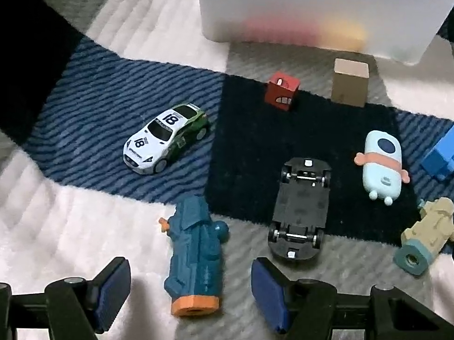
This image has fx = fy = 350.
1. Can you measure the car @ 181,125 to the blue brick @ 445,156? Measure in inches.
Around 7.4 in.
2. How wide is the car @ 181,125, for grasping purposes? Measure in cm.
Around 2.9 cm.
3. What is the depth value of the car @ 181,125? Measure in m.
Around 0.218 m.
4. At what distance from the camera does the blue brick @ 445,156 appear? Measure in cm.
Around 19.5 cm.
